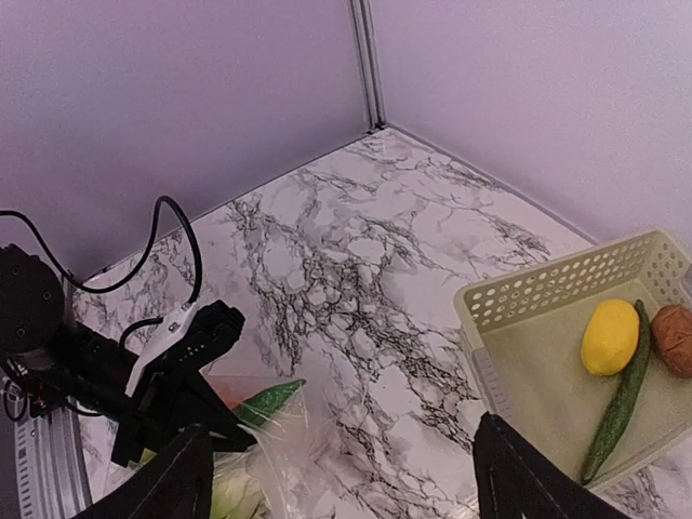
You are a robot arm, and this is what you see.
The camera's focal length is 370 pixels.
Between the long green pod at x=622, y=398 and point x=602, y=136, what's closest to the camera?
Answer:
long green pod at x=622, y=398
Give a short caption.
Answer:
A black robot arm works over a marble-patterned surface beside a beige bin of produce.
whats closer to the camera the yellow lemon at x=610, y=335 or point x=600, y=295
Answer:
yellow lemon at x=610, y=335
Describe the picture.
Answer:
A black robot arm reaches toward a clear plastic bag with green items on a white and grey marbled surface, while a beige bin to the right holds a yellow, a long green and a reddish-brown item.
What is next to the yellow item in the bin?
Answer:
a long green item
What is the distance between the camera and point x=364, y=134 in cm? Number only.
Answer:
78.3
